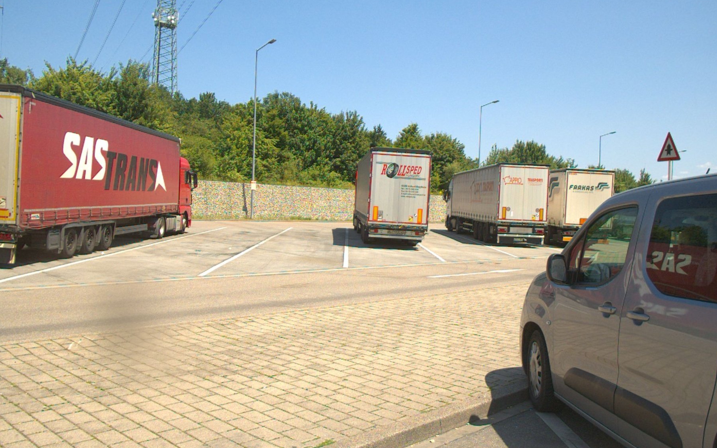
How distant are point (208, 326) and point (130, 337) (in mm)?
966

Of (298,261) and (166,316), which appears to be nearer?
(166,316)

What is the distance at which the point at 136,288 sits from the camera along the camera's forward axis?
12.6 meters

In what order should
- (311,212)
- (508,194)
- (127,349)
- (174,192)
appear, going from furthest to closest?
1. (311,212)
2. (508,194)
3. (174,192)
4. (127,349)

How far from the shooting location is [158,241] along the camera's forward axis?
2440cm

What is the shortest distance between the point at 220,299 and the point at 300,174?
4470cm

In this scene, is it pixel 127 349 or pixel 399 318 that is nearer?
pixel 127 349

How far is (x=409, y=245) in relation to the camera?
2907cm

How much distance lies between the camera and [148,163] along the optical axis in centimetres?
2365

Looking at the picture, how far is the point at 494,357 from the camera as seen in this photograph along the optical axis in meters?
6.59

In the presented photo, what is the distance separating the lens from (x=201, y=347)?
6.58 m

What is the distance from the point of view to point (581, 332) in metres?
4.42

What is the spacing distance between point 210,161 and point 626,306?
4688cm

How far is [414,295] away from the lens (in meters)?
11.6

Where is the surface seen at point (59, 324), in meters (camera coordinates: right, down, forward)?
(-3.91, 1.25, 8.42)

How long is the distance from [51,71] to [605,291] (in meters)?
46.6

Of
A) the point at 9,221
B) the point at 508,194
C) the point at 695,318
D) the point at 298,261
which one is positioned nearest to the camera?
the point at 695,318

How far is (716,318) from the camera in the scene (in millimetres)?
2967

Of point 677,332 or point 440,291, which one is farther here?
point 440,291

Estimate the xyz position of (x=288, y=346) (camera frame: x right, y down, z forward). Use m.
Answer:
(-0.74, 1.23, 6.79)

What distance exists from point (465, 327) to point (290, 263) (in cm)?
1163

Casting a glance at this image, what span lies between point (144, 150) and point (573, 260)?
68.2 feet

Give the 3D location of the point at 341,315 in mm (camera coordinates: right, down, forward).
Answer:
(-233, 1201, 8907)
